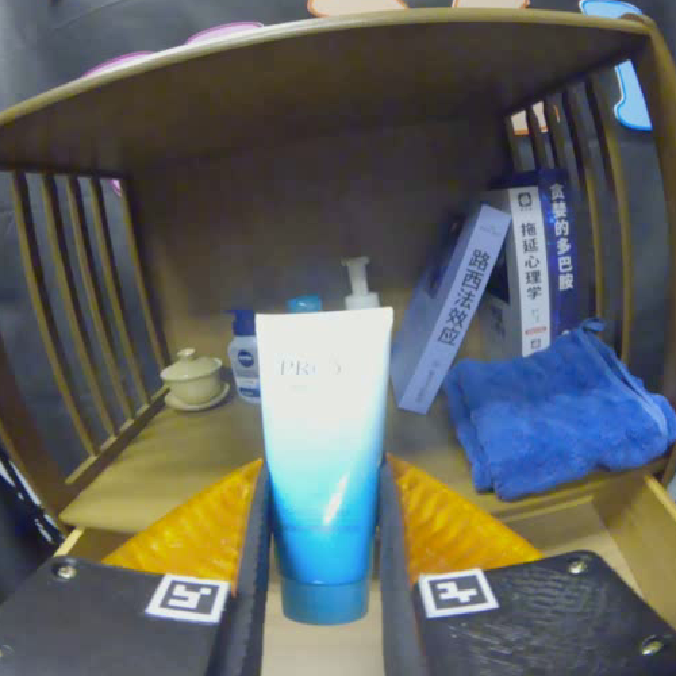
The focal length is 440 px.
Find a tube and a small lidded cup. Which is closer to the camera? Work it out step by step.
Tube: at (325, 453), depth ~ 11.6 cm
Small lidded cup: at (194, 379), depth ~ 51.8 cm
Depths: 11.6 < 51.8
Closer: tube
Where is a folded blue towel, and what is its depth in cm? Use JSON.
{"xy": [554, 413], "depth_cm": 29.9}
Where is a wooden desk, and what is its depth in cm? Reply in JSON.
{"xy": [156, 467], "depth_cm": 39.9}
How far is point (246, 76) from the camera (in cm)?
28.4
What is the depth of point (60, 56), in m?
0.553
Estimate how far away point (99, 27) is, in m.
0.544
